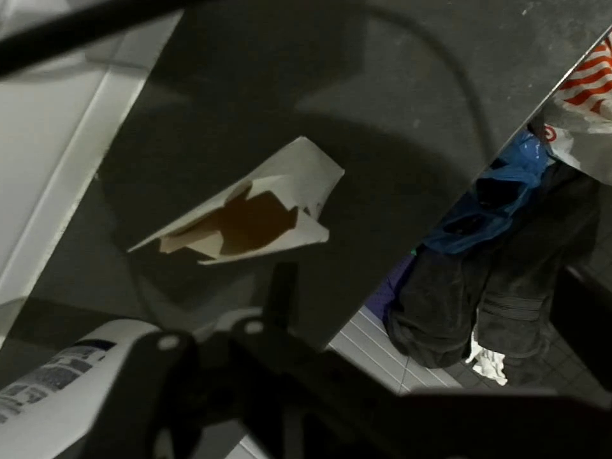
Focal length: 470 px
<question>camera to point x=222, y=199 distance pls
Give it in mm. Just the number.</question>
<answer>195</answer>
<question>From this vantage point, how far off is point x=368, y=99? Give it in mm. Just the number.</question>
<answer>269</answer>
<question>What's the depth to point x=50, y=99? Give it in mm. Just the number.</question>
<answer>264</answer>
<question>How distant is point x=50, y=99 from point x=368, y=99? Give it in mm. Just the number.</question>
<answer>174</answer>
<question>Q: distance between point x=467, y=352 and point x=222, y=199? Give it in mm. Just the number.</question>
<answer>1134</answer>
